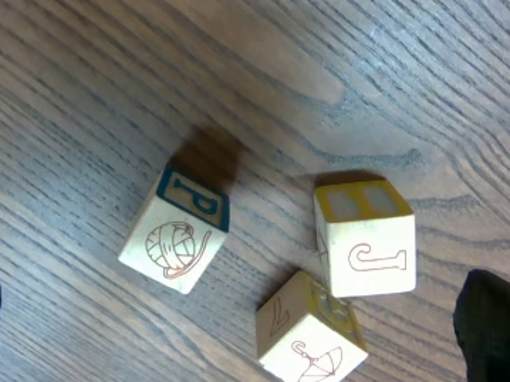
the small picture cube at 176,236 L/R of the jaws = left
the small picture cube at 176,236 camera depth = 6 inches
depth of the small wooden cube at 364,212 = 6 inches
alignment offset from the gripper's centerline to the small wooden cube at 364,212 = right: 2 inches / down: 1 inch
